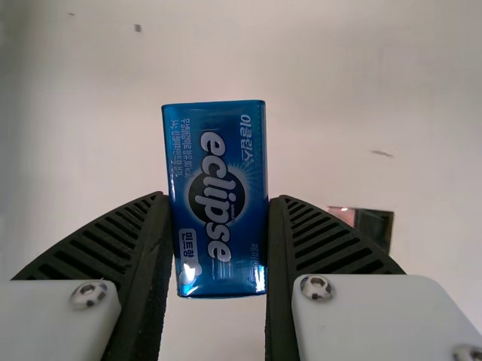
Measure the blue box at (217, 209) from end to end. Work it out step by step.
Real span: about 7.5 cm
Edge pixels: (213, 102), (222, 296)
Span in pixels = sqrt((222 - 213)^2 + (296 - 102)^2) = 194 px
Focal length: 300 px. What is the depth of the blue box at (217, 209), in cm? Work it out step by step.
Distance = focal length * real span / span in pixels = 300 * 7.5 / 194 = 11.6 cm
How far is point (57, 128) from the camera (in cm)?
26.0
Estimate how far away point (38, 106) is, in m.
0.26
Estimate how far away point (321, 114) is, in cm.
27.8
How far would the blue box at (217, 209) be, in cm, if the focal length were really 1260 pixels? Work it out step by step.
Distance = focal length * real span / span in pixels = 1260 * 7.5 / 194 = 48.7 cm
